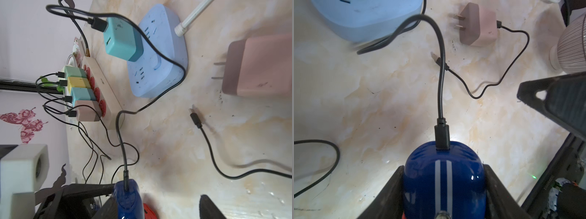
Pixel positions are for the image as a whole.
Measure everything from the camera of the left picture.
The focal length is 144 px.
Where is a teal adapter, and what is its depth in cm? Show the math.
Location: (122, 41)
Edge pixels: (103, 34), (142, 44)
Size in the image = √((142 - 103)² + (44 - 34)²) = 40 px
Actual size ≈ 5.2 cm
Depth = focal length × actual size / size in the image = 144 × 5.2 / 40 = 18.7 cm
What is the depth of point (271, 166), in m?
0.125
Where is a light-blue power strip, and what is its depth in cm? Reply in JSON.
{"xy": [157, 58], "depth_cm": 18.0}
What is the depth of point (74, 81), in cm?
34.2
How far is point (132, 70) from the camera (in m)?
0.228
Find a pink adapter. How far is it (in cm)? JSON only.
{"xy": [264, 64], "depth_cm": 10.6}
